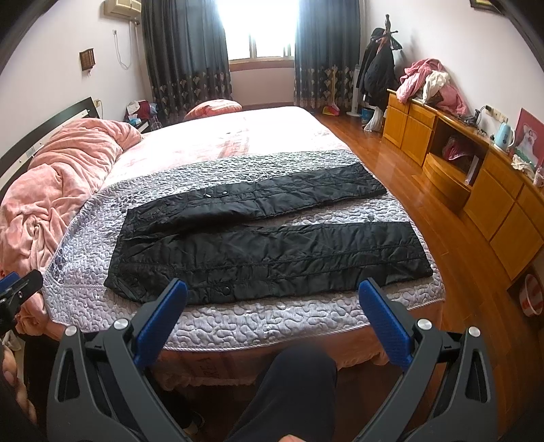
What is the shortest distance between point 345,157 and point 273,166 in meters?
0.346

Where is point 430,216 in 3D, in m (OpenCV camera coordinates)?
(1.226, -0.048, 1.265)

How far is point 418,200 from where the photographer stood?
1408mm

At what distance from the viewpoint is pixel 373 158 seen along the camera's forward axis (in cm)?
195.2

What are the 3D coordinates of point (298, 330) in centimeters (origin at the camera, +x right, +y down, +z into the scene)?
(5.5, 21.9, 38.4)

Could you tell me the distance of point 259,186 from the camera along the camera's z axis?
0.719 metres

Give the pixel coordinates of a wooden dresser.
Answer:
(476, 190)

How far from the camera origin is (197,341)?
0.377 metres

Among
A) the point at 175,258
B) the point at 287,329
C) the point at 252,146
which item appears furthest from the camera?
the point at 252,146

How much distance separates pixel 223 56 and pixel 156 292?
3.307 metres

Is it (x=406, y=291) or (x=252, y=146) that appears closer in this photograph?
(x=406, y=291)

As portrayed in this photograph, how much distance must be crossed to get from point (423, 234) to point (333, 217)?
1028 millimetres

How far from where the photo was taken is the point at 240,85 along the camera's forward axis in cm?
277.6

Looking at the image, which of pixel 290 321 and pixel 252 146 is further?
pixel 252 146

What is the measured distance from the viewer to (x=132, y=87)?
78.59 inches

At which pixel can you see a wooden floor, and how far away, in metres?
[442, 245], 1.071 metres

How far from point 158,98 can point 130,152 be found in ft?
7.171

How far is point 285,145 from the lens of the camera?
100.2 cm

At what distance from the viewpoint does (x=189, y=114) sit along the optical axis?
1872 millimetres
